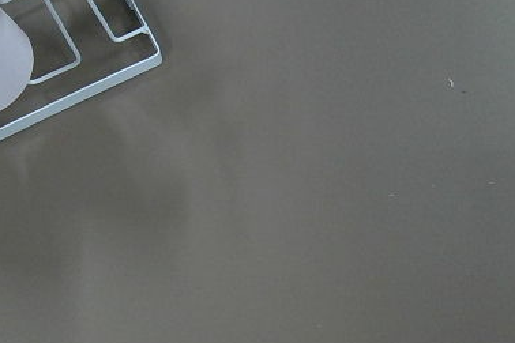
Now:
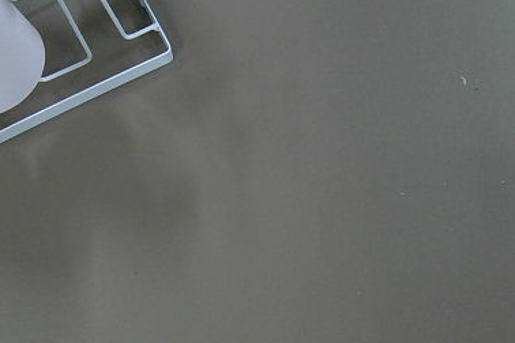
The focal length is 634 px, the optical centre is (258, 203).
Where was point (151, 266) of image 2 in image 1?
[141, 268]
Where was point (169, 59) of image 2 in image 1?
[159, 61]
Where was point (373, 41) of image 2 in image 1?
[362, 43]
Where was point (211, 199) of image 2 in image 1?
[201, 201]
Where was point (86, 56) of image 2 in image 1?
[75, 58]
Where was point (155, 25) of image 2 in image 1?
[145, 27]
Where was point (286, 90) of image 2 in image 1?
[275, 92]
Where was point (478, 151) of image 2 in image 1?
[466, 152]
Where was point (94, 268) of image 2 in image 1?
[84, 271]
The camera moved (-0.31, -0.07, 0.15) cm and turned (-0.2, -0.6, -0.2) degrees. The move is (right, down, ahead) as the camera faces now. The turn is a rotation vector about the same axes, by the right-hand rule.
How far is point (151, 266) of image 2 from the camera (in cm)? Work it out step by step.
Same point in image 1: (141, 268)
Lens distortion: small
Without the rotation = (141, 268) rotated by (0.2, 0.6, 0.2) degrees = (148, 265)
Disparity in x = 148 − 151 = -3 px, too small to triangulate
Estimated depth ≈ 44.4 cm
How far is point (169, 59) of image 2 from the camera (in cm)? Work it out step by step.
Same point in image 1: (159, 61)
Lens distortion: small
Without the rotation = (159, 61) rotated by (0.2, 0.6, 0.2) degrees = (166, 59)
Disparity in x = 166 − 169 = -3 px, too small to triangulate
Estimated depth ≈ 48.7 cm
